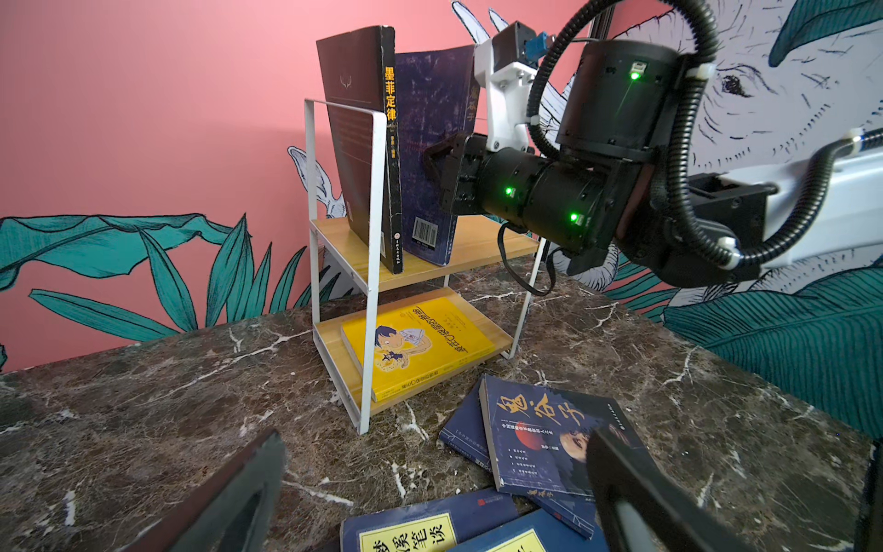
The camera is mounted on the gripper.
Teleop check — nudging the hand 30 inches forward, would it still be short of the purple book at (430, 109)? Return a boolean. False
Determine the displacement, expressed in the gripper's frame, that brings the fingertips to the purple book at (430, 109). Right: 0.1 inches, up: 3.1 inches, forward: 12.1 inches
